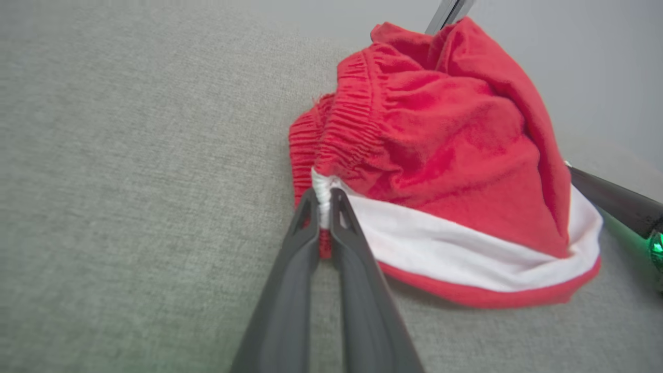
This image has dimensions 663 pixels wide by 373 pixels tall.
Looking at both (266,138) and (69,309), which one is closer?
(69,309)

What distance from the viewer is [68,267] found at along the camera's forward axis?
0.257ft

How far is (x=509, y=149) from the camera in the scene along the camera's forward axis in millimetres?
115

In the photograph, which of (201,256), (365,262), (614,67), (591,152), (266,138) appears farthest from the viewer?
(614,67)

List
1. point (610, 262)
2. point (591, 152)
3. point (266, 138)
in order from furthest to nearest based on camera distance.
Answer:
point (591, 152), point (610, 262), point (266, 138)

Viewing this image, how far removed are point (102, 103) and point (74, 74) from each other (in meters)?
0.032

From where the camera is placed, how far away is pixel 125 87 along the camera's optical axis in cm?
13.4

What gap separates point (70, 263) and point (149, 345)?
39mm

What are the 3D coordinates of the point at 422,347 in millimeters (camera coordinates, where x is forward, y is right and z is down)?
(98, 35, 67)

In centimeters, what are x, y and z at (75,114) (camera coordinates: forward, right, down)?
(11.4, -12.2, -3.0)

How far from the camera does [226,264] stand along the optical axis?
0.094 meters

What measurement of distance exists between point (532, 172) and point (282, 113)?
0.443 feet

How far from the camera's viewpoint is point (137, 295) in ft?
0.263

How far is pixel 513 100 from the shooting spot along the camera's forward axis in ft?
0.406

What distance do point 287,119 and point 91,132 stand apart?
95mm

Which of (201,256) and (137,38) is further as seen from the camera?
(137,38)

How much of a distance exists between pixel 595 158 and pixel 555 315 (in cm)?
26.9

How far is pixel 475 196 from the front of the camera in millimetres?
112

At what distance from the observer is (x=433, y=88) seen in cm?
11.0

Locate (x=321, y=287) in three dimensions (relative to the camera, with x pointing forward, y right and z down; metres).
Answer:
(0.099, -0.005, 0.043)

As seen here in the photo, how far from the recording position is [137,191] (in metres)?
0.100

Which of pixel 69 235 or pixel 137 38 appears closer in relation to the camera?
pixel 69 235

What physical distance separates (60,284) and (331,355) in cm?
9.1
